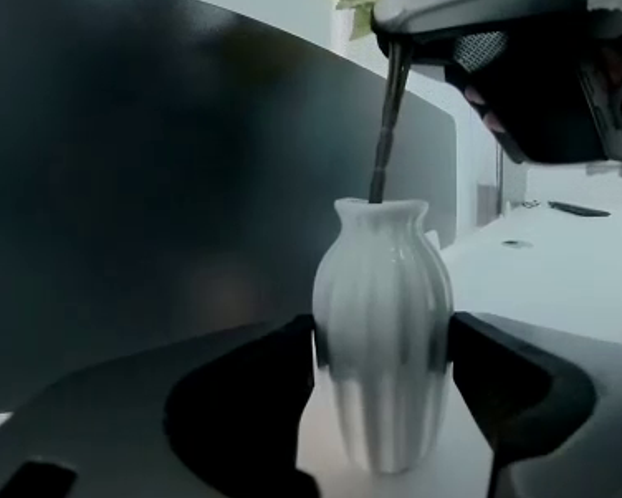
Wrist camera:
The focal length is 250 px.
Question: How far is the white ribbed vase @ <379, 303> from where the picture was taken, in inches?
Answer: Around 2.9 inches.

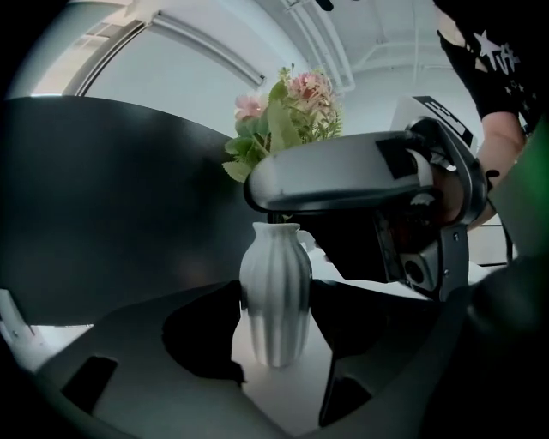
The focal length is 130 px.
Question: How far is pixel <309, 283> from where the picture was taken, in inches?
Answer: Around 3.2 inches.

